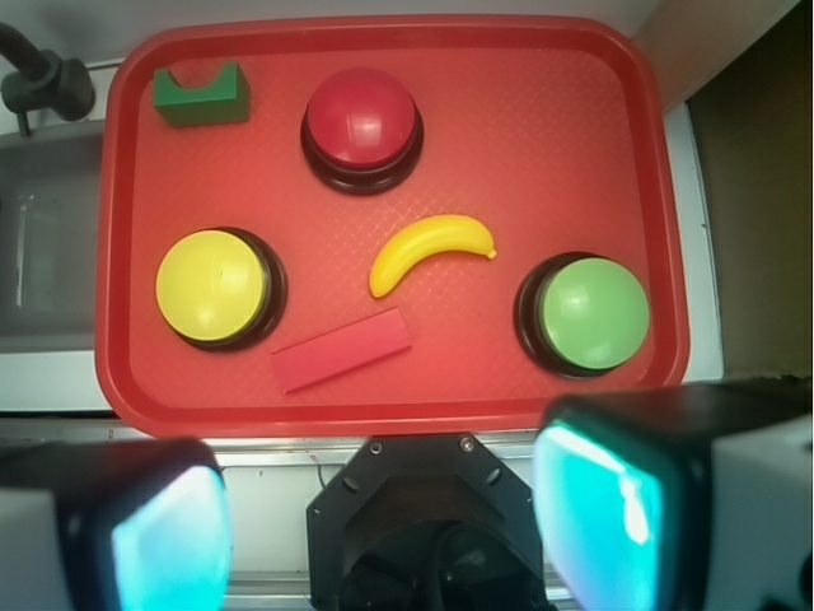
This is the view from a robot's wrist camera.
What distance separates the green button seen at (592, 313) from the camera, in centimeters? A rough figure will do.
26 cm.
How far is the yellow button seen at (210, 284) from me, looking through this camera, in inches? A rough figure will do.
10 in.
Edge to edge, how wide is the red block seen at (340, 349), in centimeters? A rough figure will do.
3 cm.
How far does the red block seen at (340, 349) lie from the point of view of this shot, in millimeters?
274 mm.
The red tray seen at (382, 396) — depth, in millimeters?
285 mm.
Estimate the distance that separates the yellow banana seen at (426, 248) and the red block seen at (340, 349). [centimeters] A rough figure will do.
9 cm.
